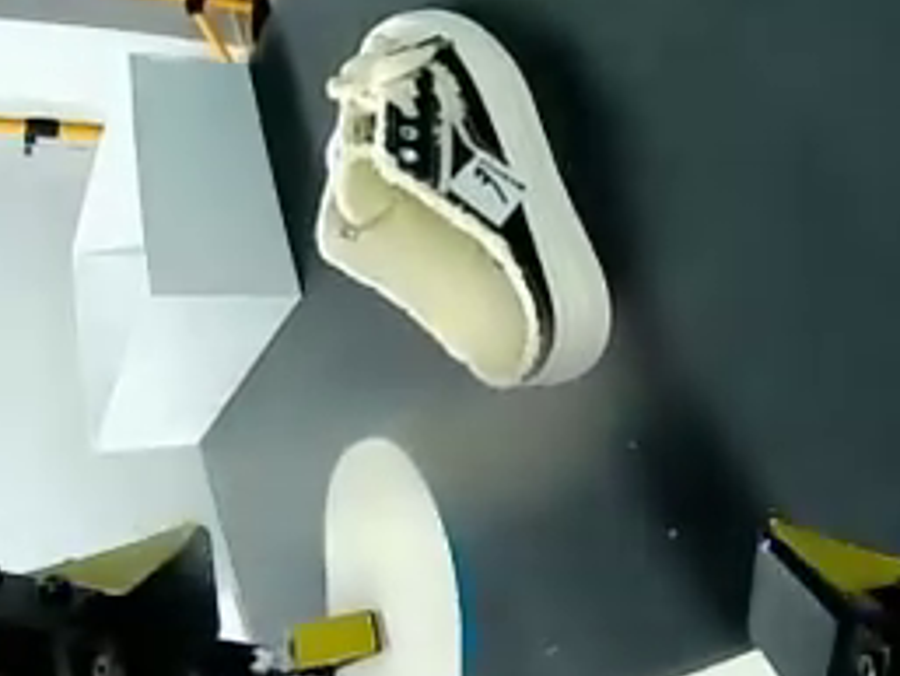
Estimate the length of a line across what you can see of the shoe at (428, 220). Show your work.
True span ≈ 13.2 cm
Endpoints: (327, 261), (554, 169)
Apparent span = √((554 - 327)² + (261 - 169)²) = 245 px
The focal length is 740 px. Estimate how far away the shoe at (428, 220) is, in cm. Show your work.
Distance = focal length · true span / apparent span = 740 · 13.2 / 245 = 39.9 cm
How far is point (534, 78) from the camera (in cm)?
41.9
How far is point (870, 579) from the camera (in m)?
0.08
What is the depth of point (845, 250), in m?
0.28
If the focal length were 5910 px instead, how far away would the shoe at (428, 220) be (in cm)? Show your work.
Distance = focal length · true span / apparent span = 5910 · 13.2 / 245 = 318.4 cm
